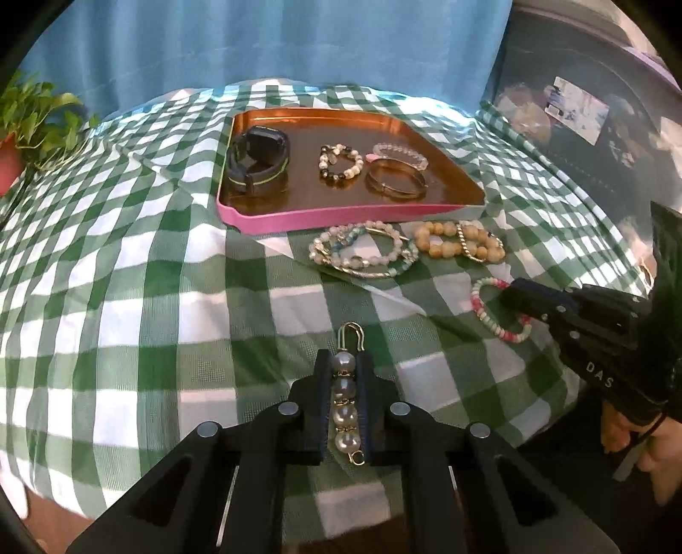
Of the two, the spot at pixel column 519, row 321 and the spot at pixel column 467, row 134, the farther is the spot at pixel column 467, row 134.
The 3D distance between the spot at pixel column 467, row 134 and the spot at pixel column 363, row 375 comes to 20 in.
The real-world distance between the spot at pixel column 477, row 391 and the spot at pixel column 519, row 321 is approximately 3 in.
